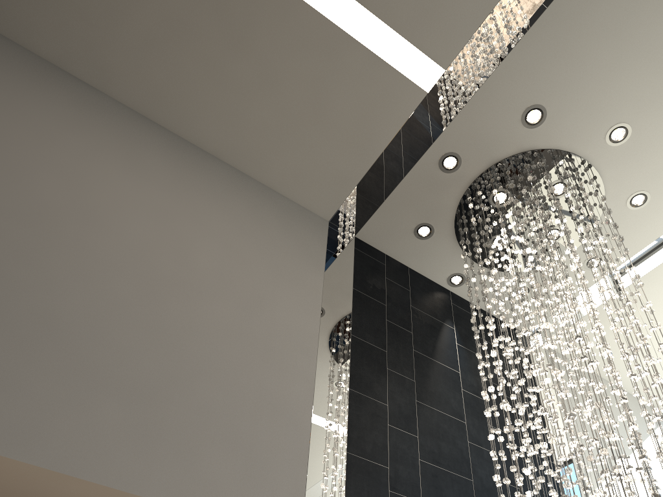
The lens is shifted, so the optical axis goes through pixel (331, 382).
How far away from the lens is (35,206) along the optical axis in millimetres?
3487

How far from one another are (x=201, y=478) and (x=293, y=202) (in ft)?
9.60

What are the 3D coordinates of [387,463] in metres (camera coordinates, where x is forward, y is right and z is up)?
(4.05, 0.41, -0.58)

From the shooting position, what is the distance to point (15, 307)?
307 centimetres

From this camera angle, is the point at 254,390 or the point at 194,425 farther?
the point at 254,390

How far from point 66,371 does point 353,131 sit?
297 cm

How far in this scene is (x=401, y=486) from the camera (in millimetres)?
4006

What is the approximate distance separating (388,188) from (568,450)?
3.07 m

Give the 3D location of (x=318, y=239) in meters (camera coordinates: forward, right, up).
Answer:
(5.00, -0.12, 1.29)

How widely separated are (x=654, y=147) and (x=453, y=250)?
181 cm

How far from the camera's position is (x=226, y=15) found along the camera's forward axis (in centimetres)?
393

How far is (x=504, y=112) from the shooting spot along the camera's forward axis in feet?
14.3

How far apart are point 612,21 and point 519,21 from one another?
0.63 meters

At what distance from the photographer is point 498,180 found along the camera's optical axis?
190 inches

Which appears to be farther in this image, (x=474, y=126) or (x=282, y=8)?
(x=474, y=126)

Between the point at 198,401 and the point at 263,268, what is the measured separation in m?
1.43

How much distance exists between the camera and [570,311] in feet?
11.5

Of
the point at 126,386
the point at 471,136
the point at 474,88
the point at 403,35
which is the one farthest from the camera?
the point at 471,136

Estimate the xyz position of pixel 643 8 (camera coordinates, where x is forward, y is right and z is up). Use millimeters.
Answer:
(3773, 2107, 2532)

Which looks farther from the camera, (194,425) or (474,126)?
(474,126)

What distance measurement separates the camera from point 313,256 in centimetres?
483

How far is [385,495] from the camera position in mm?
3879

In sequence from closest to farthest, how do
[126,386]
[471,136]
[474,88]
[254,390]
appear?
[126,386] → [254,390] → [474,88] → [471,136]
